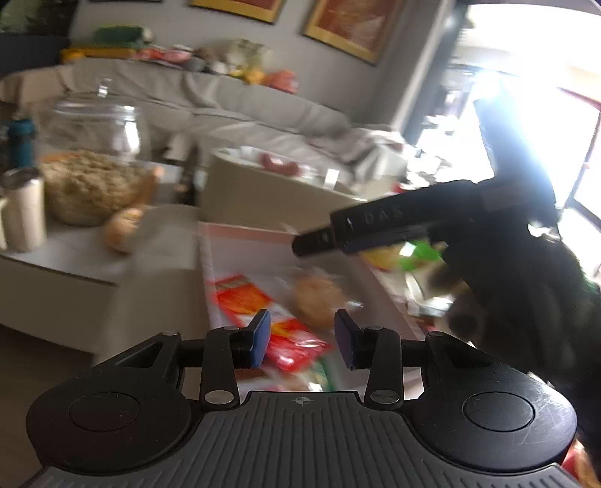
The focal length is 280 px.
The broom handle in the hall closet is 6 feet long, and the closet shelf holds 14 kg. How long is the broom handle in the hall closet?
6 feet
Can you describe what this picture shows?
A black gripper is held over a pale bin containing a red packet and other wrapped items, with a glass jar on a surface to the left and a dark robot arm on the right.
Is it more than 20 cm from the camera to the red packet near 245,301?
yes
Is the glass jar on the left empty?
No, it is partly filled with something beige.
